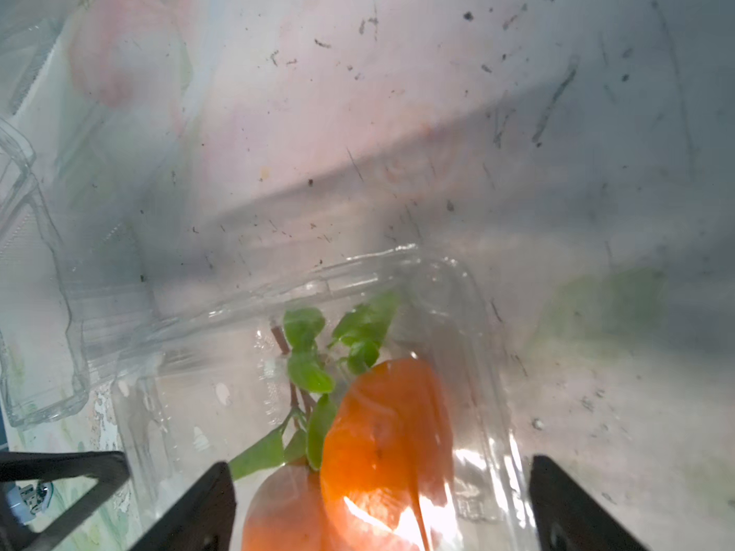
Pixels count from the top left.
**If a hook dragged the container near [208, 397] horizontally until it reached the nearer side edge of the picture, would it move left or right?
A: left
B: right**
A: left

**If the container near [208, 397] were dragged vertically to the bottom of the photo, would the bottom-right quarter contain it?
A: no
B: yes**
A: no

